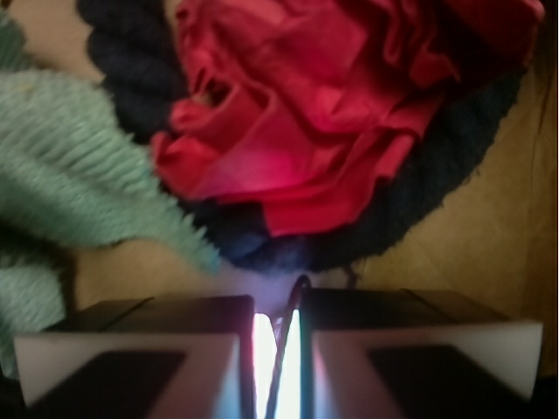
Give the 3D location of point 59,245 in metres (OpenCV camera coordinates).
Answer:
(-0.049, 0.008, 0.065)

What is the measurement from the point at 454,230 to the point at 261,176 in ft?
0.207

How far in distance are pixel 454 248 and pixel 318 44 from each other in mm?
70

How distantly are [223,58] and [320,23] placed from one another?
0.012 metres

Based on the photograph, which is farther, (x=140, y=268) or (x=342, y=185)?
(x=140, y=268)

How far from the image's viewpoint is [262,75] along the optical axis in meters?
0.032

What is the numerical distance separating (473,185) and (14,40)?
4.34 inches

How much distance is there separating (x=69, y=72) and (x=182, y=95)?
31 mm

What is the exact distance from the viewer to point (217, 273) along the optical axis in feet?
0.231

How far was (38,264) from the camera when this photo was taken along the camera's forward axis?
61 millimetres

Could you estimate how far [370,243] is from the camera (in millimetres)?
55

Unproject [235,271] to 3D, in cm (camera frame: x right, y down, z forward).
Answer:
(-0.7, 1.4, 7.1)

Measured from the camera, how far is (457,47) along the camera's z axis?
0.099ft

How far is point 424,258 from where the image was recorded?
0.247 ft

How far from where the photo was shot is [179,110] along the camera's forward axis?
34mm

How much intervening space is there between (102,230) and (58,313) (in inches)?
0.86

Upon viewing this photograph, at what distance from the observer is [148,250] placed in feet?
0.225

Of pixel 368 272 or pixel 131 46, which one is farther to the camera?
pixel 368 272

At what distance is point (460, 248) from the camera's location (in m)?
0.076

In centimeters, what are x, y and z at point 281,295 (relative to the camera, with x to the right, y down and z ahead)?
(0.4, 2.1, 7.3)
